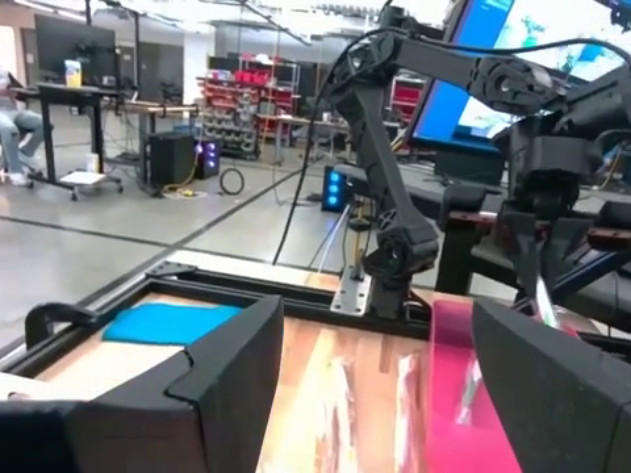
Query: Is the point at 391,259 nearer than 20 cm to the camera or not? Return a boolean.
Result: False
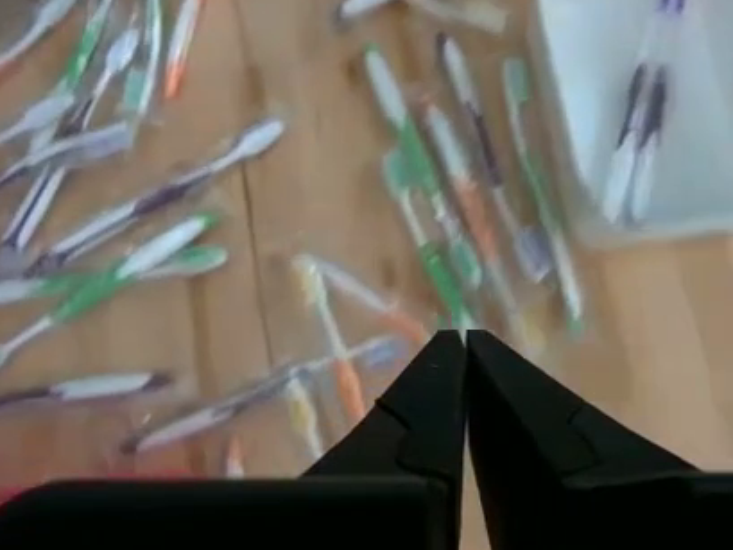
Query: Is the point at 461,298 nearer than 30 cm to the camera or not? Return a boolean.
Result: False
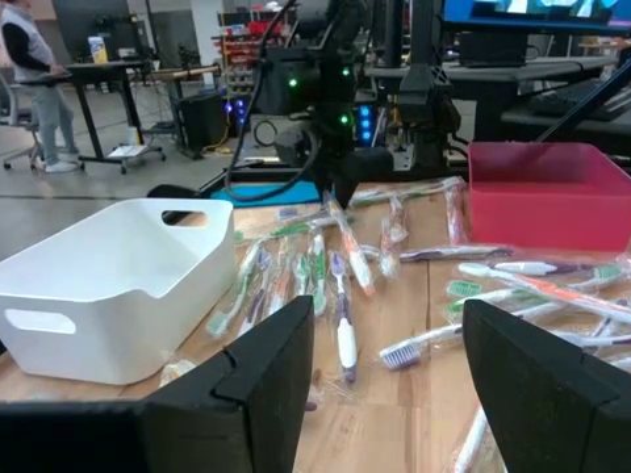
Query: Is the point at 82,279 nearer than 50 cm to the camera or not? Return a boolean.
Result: True
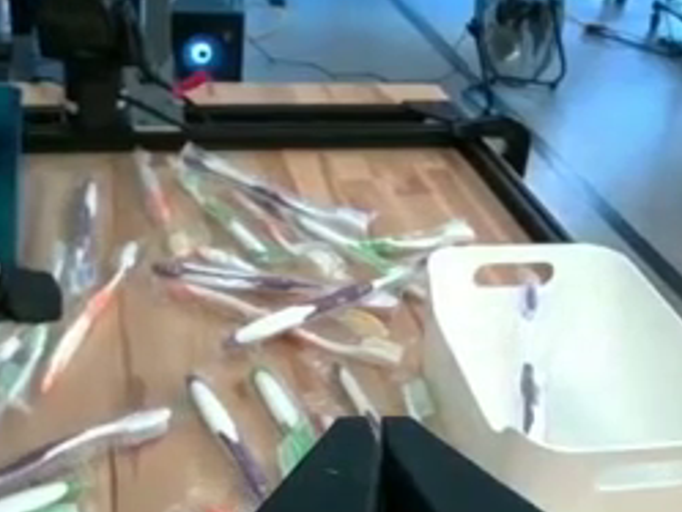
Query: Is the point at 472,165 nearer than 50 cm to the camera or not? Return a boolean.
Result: False
